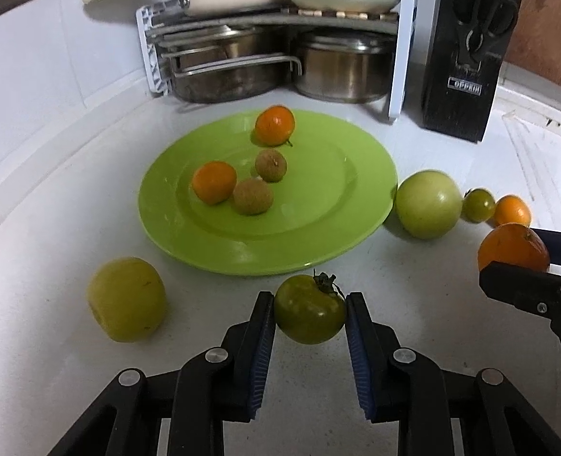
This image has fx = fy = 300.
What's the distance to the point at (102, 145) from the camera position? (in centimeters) 34.9 centimeters
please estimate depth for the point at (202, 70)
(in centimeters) 31.4 centimeters
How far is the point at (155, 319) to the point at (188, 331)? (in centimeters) 2.3 centimeters
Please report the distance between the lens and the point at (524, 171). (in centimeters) 25.8 centimeters
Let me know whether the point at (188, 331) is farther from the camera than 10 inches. no
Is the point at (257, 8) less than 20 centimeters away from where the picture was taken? no
